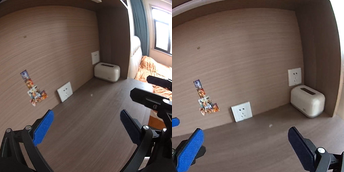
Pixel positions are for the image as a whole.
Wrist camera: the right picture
Looking at the table seen at (262, 159) and the wall socket seen at (242, 112), what sits nearer the lens is the table.
The direct distance between the wall socket seen at (242, 112) and the cream box seen at (307, 101) works out to 29 cm.
In reality, the wall socket seen at (242, 112) is 9 cm wide.
